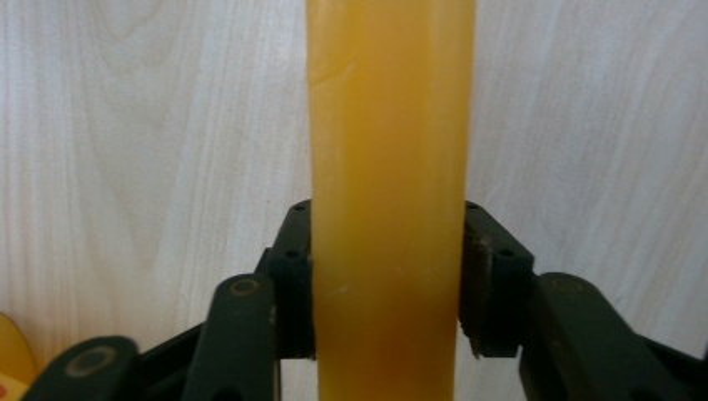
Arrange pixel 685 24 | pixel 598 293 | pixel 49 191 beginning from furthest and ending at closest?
pixel 49 191
pixel 685 24
pixel 598 293

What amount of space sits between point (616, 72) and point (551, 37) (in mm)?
27

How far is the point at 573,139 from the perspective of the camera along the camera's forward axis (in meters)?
0.133

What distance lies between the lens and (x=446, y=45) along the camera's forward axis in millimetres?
66

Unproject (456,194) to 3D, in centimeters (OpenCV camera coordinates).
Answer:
(2.1, -0.1, 7.3)

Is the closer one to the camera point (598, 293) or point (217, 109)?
point (598, 293)

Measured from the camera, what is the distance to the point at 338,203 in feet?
0.237

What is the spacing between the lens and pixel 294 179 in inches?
5.51

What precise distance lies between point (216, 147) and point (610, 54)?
0.147 m

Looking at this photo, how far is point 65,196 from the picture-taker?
14.5cm

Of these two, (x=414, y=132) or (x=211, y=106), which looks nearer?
(x=414, y=132)

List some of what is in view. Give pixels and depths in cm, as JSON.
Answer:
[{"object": "yellow block", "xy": [388, 201], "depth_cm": 7.0}, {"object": "pale wooden table", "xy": [149, 124], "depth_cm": 13.8}]

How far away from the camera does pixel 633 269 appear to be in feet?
0.460

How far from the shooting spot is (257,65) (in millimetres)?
133

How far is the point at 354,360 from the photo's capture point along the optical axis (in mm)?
77

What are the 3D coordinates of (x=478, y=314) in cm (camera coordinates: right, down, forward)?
(2.7, 2.4, 7.7)

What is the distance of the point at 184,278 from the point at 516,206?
13.6 centimetres

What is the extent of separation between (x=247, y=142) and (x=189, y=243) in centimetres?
4.8
